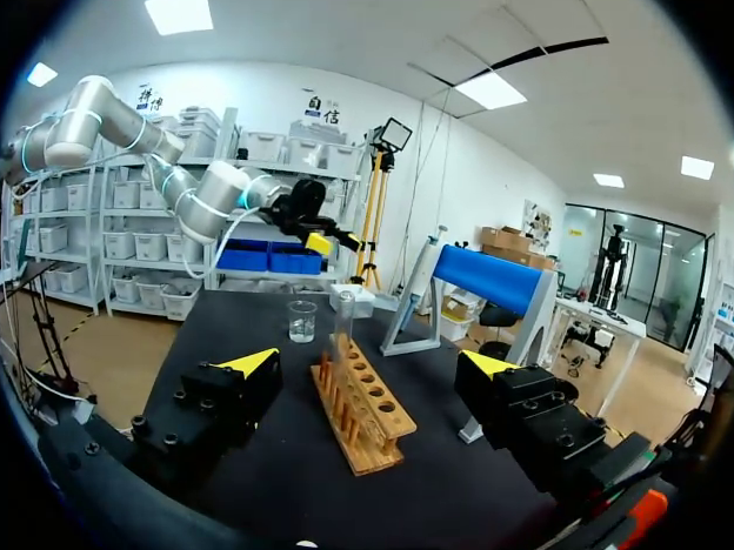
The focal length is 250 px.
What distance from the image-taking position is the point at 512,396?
0.215ft

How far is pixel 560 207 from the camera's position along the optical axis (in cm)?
426.1

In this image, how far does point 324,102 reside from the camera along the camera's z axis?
209.4 cm

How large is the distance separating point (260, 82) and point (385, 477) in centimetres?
290.5

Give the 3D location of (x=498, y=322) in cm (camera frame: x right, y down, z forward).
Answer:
(90.0, 33.5, 151.8)

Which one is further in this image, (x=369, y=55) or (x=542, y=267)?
(x=542, y=267)

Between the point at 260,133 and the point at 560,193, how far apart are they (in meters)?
5.917

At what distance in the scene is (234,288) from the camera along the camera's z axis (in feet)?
6.485

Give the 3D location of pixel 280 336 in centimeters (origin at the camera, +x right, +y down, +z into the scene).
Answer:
(-20.6, 14.8, 55.5)

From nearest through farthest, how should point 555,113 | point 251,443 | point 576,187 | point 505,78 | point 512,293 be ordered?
point 251,443, point 512,293, point 505,78, point 555,113, point 576,187

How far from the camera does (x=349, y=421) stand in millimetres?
286

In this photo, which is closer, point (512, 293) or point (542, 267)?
point (512, 293)

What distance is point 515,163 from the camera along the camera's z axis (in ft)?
10.993

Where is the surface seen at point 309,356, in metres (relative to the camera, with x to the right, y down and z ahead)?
(-0.121, 0.174, 0.498)

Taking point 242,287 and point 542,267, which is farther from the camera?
point 542,267

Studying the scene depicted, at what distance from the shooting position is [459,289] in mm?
3355

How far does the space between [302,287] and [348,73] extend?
7.749 feet

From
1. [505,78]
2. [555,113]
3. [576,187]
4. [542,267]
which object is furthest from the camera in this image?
[576,187]

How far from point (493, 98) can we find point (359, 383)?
2.945m

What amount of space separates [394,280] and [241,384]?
2.933 metres

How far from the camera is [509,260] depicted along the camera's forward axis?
298.4 cm

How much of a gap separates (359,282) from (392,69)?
2.165 metres

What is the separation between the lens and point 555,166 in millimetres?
3147
